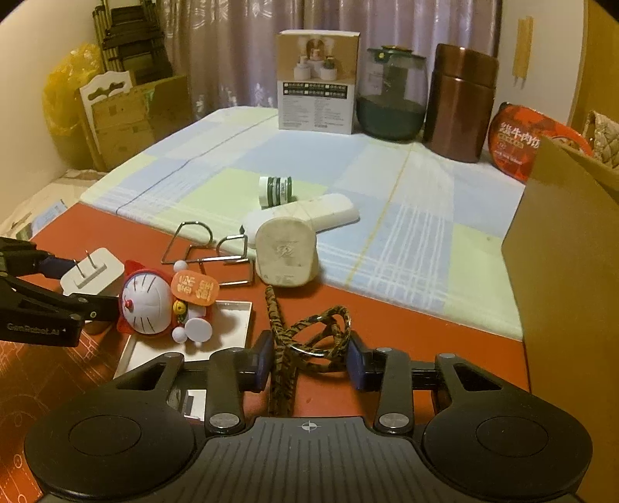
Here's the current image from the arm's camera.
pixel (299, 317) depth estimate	20.2 cm
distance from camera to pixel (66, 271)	18.9 cm
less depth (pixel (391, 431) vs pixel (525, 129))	pixel (391, 431)
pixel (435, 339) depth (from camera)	18.7 cm
